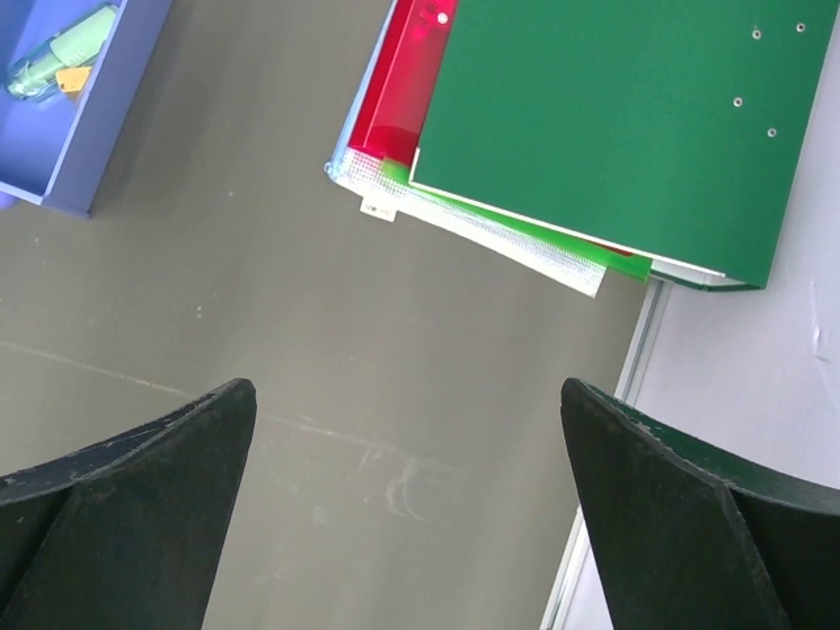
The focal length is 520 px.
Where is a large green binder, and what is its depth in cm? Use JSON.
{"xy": [637, 125], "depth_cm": 38.1}
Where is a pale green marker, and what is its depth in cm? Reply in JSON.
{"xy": [74, 49], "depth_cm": 31.6}
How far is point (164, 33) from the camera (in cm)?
34.4
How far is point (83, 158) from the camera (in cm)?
30.0
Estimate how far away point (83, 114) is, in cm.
27.9
